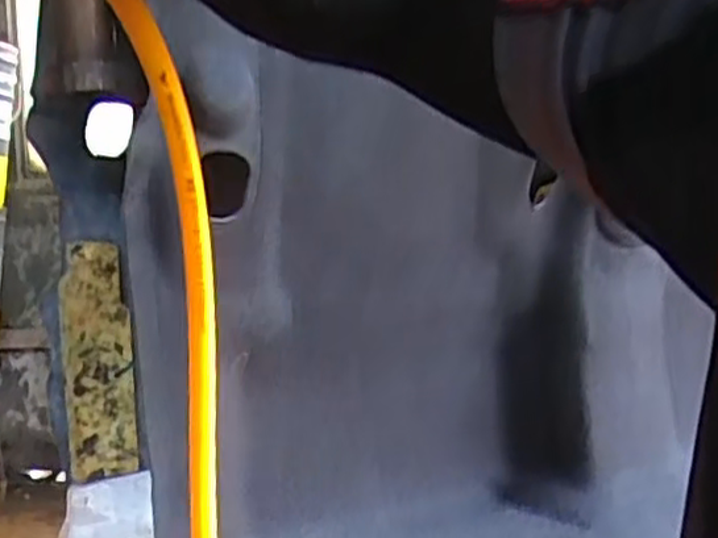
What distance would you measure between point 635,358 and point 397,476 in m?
0.360

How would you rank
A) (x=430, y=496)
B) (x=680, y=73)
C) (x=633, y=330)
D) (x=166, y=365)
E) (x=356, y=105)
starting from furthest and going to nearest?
(x=633, y=330) → (x=430, y=496) → (x=356, y=105) → (x=166, y=365) → (x=680, y=73)

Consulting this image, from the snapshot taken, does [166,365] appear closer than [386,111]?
Yes

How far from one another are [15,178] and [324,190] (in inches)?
57.25

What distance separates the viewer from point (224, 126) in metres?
0.796

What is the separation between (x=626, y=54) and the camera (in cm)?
32.6

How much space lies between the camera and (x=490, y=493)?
1.042 m

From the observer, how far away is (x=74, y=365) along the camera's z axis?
0.909m

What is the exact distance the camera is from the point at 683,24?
0.309m

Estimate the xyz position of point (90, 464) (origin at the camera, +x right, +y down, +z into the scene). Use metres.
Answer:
(-0.301, 0.221, 0.937)

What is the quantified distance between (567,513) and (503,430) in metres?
0.117

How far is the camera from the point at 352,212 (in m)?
0.961

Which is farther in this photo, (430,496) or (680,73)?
(430,496)

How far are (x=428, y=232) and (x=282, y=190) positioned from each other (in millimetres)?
216

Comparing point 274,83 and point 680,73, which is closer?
point 680,73

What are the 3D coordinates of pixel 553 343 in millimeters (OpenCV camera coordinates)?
(234, 95, 1121)

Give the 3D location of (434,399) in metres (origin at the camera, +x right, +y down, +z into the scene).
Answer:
(0.086, 0.155, 1.045)

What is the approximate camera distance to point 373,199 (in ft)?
3.184

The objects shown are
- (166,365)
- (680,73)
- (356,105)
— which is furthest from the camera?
(356,105)

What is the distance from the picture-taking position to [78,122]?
92.5 cm

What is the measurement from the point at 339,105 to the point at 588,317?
46.0 cm

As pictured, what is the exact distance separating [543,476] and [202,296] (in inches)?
28.05

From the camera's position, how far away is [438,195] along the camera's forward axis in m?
1.025
